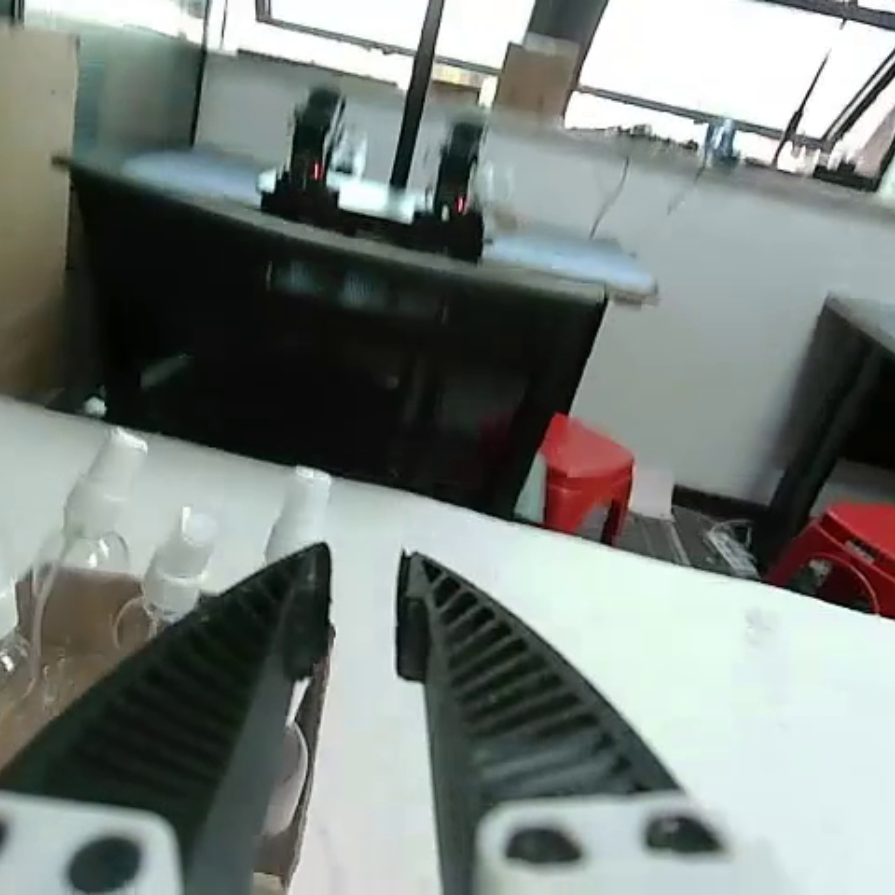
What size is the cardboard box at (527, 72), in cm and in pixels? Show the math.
Physical span ~ 16.6 cm
Edges: (501, 67), (574, 83)
Apparent span = sqrt((574 - 501)**2 + (83 - 67)**2) = 75 px
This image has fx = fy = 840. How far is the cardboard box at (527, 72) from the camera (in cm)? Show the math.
Depth = focal length * physical span / apparent span = 840 * 16.6 / 75 = 185.9 cm
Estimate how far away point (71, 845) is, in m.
0.073
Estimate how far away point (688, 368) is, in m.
2.087
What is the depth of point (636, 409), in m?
2.141
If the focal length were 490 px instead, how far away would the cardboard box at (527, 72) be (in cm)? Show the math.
Depth = focal length * physical span / apparent span = 490 * 16.6 / 75 = 108.5 cm
